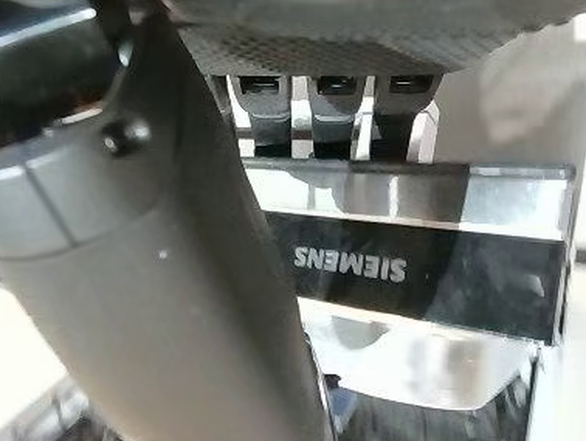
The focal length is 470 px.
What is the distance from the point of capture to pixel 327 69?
94 millimetres

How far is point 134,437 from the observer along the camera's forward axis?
0.075 m

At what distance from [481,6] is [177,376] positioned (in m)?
0.064

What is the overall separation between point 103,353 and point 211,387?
1.6cm

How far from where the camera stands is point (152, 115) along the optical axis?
2.18 inches

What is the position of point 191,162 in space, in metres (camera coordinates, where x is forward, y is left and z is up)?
(0.059, 0.013, 0.007)

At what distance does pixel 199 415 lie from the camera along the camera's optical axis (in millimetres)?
69

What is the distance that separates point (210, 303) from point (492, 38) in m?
0.057

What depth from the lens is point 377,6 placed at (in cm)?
6.5

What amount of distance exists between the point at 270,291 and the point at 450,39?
0.156ft

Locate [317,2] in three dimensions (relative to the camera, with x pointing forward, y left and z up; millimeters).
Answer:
(63, -3, 28)

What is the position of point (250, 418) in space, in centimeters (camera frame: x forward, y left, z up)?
(7.3, 0.7, -3.2)

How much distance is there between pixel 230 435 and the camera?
7.3cm

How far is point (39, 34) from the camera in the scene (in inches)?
2.12

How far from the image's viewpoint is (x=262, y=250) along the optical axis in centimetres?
7.3

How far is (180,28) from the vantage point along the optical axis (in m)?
0.066

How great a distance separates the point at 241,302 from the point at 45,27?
4.0cm

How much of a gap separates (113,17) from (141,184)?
0.019 m
